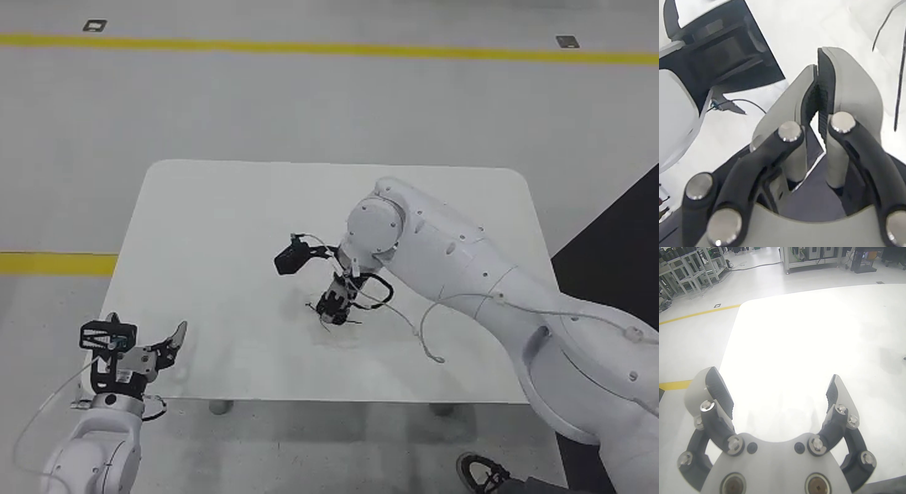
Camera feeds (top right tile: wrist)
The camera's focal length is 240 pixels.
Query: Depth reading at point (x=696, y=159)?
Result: 305.2 cm.
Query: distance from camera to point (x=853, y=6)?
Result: 18.0 cm.
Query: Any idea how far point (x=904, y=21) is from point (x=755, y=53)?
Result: 74.3 cm.
